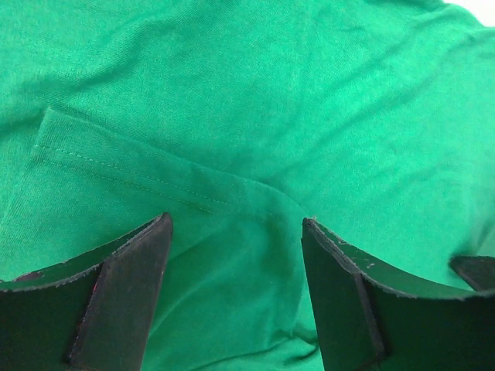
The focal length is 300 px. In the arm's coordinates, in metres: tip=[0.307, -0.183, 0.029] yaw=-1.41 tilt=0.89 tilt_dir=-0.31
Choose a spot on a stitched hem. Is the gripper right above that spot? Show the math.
Stitched hem: pixel (125, 171)
Spot straight below the gripper: (221, 217)
Gap right in the picture ≈ -0.048 m
Gap up in the picture ≈ 0.026 m
Picture right, in the arm's axes = (cos(yaw), sin(yaw)) = (cos(-1.41), sin(-1.41)) = (0.160, -0.987)
Picture up, in the arm's axes = (-sin(yaw), cos(yaw)) = (0.987, 0.160)
Move = gap right × picture right + gap up × picture up = -0.048 × (0.160, -0.987) + 0.026 × (0.987, 0.160) = (0.018, 0.052) m
Goal = tip + move = (0.307, -0.183) + (0.018, 0.052) = (0.325, -0.131) m
Length of the move = √(0.018² + 0.052²) = 0.055 m
Lined up (within 0.02 m)? 0.055 ≥ 0.02, so no
